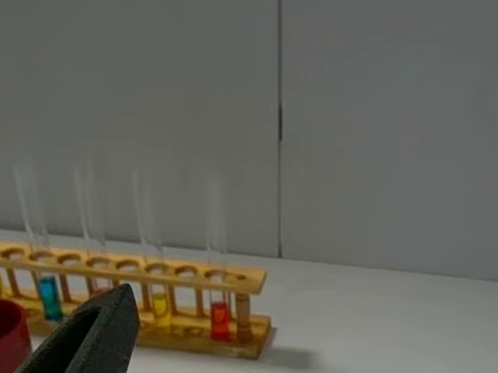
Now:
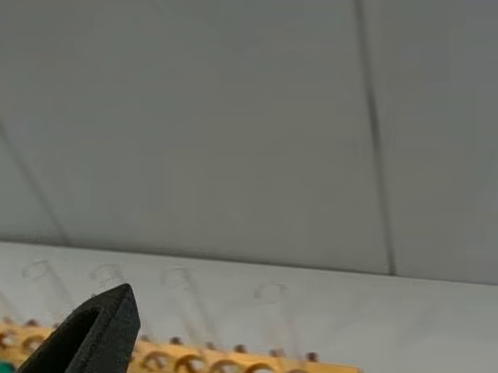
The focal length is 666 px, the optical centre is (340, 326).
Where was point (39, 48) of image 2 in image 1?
[19, 39]
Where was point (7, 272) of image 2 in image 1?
out of view
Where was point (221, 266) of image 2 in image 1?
[136, 246]
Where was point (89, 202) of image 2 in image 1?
[24, 182]
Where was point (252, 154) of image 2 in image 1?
[181, 142]
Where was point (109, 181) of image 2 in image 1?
[49, 163]
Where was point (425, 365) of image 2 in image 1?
[307, 307]
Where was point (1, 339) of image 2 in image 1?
out of view
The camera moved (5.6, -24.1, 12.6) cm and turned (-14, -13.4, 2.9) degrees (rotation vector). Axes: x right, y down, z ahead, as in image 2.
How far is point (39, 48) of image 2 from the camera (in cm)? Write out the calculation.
Match in image 1: (19, 39)
Lens distortion: small
Corrected for the turn = (19, 39) rotated by (14, 13.4, -2.9) degrees = (146, -129)
Shift in y = -129 - 48 = -177 px
Pixels from centre = -129 - 326 = -455 px
Depth = (focal length × move down - pixels from centre × move ahead) / shift = (666 × (-24.1) - (-455) × 12.6) / (-177) = (-16050.6 - (-5733)) / (-177) = -10317.6 / (-177) = 58.3 cm
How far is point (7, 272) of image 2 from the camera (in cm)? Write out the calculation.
Match in image 1: out of view, so can't triangulate
Depth by eye ≈ 77.4 cm
